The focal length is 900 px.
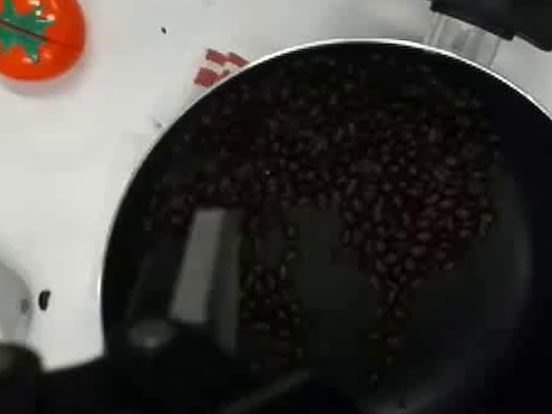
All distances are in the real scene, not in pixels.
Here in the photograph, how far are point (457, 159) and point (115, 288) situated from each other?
0.21 meters

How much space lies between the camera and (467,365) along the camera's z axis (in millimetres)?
543

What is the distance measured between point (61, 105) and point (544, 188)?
10.91 inches

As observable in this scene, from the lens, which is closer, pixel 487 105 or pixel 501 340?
pixel 487 105

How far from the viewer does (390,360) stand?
542mm

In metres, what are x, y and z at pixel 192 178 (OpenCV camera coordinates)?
(-0.047, -0.016, 0.508)

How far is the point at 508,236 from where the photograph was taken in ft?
1.74

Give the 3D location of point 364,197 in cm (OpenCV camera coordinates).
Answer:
(5.2, -0.6, 52.1)

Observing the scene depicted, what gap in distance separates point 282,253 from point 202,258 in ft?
1.28

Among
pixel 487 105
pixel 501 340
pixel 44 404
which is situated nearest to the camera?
pixel 44 404

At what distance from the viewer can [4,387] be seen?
0.10m

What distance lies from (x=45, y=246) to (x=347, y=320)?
18.3 cm

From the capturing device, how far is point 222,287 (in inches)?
5.15

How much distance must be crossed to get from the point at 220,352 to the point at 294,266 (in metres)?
0.42

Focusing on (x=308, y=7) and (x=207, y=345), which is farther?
(x=308, y=7)

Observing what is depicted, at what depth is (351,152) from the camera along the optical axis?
1.684 ft

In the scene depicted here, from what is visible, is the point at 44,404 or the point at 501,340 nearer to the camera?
the point at 44,404

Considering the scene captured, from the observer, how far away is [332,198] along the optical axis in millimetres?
521

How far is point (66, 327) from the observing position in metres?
0.54

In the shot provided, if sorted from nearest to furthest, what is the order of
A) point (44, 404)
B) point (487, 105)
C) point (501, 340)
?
point (44, 404), point (487, 105), point (501, 340)

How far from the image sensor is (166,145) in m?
0.45

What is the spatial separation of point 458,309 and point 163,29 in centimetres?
24.0

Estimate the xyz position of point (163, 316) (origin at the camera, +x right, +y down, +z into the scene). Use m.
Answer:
(-0.015, 0.014, 0.119)
